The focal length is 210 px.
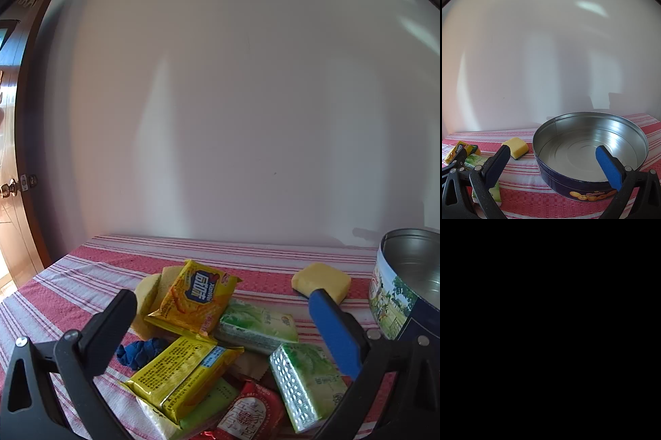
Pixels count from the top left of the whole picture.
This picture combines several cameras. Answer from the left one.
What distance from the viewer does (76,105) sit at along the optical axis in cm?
40.2

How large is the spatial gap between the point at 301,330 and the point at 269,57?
0.376 m

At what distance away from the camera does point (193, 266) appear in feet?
0.592

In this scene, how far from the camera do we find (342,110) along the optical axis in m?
0.248

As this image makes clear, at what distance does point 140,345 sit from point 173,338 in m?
0.030

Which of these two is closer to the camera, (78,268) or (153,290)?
(153,290)

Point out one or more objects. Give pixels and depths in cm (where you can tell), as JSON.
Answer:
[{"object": "red packet", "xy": [252, 412]}, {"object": "yellow cracker packet", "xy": [194, 296], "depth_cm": 16.0}, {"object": "wooden door", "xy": [8, 203]}, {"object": "blue scrunchie", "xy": [140, 352], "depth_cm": 13.6}]

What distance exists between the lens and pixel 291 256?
280mm

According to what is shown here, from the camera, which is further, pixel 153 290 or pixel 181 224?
pixel 181 224

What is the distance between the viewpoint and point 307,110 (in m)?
0.269

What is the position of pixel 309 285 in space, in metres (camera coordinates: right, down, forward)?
(0.088, 0.063, 0.183)

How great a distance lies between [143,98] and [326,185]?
37.5 cm

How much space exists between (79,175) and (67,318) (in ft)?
1.433

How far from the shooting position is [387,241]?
0.664ft

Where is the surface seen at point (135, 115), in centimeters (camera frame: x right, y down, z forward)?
(-17.1, -21.6, 36.2)

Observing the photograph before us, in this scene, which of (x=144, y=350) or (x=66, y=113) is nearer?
(x=144, y=350)

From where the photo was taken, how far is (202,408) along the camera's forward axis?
9.2 cm

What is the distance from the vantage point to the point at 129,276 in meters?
0.264
